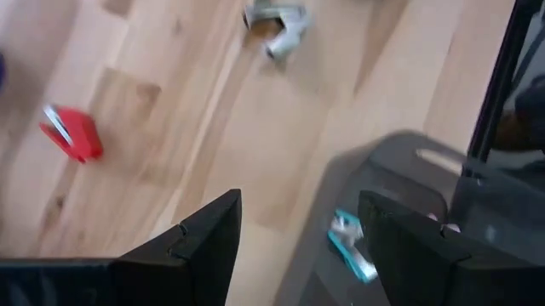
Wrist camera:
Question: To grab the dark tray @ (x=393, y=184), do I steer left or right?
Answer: Looks like right.

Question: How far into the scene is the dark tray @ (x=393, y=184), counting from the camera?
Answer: Somewhere near 25.9 cm.

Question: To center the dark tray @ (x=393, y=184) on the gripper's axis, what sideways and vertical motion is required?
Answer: Shift 10.2 cm to the right and 5.9 cm down.

